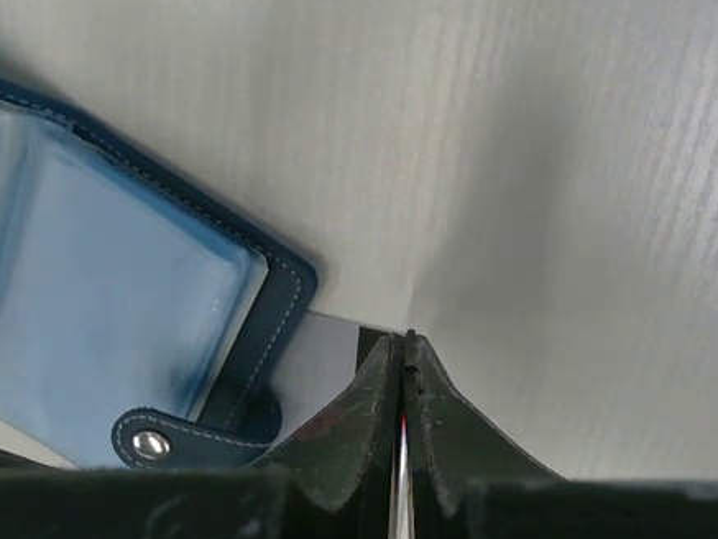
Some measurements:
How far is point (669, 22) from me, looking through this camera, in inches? 4.6 inches
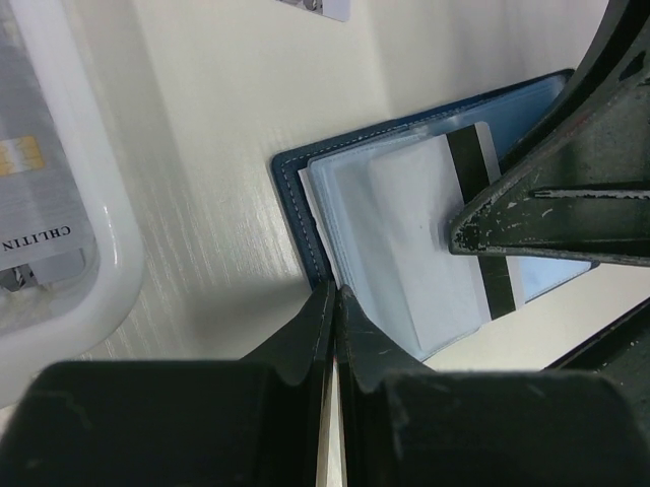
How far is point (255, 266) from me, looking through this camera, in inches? 5.6 inches
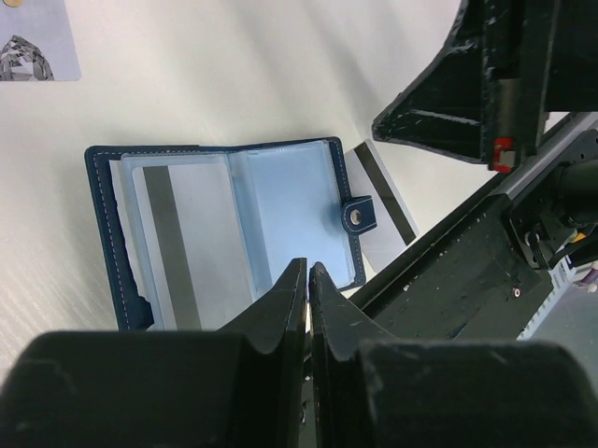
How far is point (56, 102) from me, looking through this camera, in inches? 7.0 inches
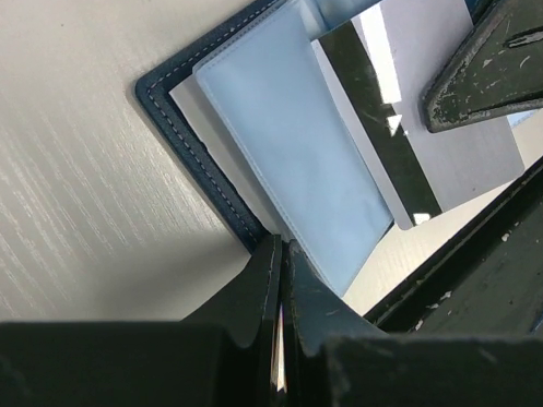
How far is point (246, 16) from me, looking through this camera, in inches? 5.6 inches
